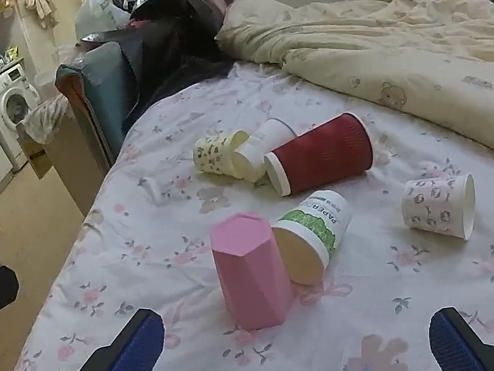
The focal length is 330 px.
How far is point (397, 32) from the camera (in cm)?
75.4
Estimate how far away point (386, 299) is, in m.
0.297
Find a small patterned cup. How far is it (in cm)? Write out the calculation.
Pixel: (440, 207)
Edges: (436, 233), (439, 176)
Size in the image = √((439 - 436)² + (233 - 176)²) = 57 px
Actual size ≈ 5.9 cm
Distance from the camera = focal length × actual size / size in the image = 330 × 5.9 / 57 = 34.2 cm
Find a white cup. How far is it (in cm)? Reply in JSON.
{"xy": [264, 150], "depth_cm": 44.2}
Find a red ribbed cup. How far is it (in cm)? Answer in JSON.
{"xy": [321, 161], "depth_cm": 41.0}
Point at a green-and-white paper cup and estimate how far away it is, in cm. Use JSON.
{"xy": [313, 237], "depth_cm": 30.0}
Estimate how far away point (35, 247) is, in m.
1.214
